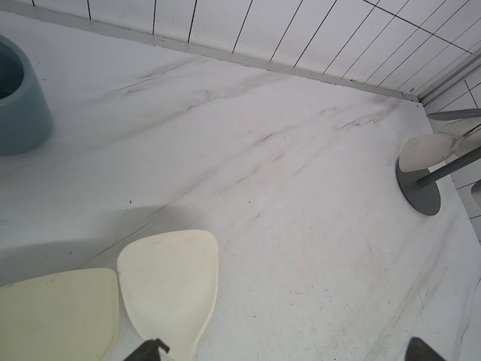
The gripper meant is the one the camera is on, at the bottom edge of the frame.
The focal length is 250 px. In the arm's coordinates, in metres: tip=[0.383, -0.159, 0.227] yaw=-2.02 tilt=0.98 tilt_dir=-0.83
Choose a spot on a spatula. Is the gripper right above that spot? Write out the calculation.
Spatula: pixel (165, 264)
Where the gripper would land: (177, 335)
Offset right in the picture ≈ -0.023 m
Offset up in the picture ≈ 0.059 m
Picture right, in the arm's axes = (cos(yaw), sin(yaw)) = (cos(-2.02), sin(-2.02)) = (-0.434, -0.901)
Picture up, in the arm's axes = (-sin(yaw), cos(yaw)) = (0.901, -0.434)
Move = offset right × picture right + offset up × picture up = -0.023 × (-0.434, -0.901) + 0.059 × (0.901, -0.434) = (0.063, -0.005) m
New position = tip + move = (0.383, -0.159) + (0.063, -0.005) = (0.446, -0.164) m
Distance to move = √(0.063² + (-0.005)²) = 0.063 m
Lined up (within 0.02 m)? 0.063 ≥ 0.02, so no
